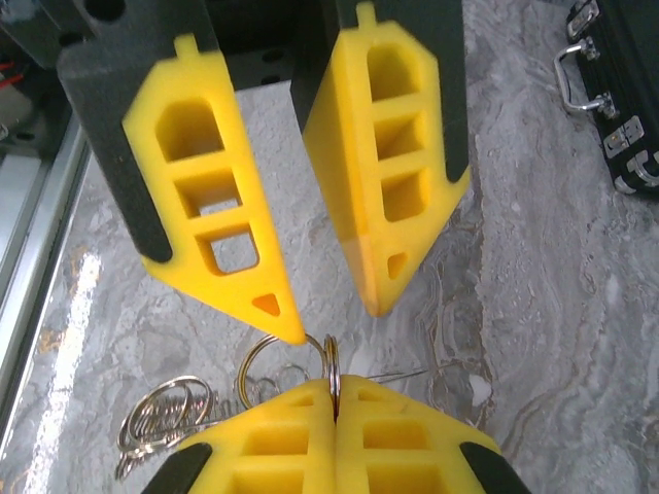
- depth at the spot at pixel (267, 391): 25.4 cm
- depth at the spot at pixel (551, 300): 34.2 cm
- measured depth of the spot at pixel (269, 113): 35.1 cm
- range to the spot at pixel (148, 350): 24.7 cm
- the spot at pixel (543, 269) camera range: 35.4 cm
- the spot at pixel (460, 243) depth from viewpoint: 34.3 cm
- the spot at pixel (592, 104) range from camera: 44.1 cm
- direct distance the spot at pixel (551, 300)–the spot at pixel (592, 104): 24.8 cm
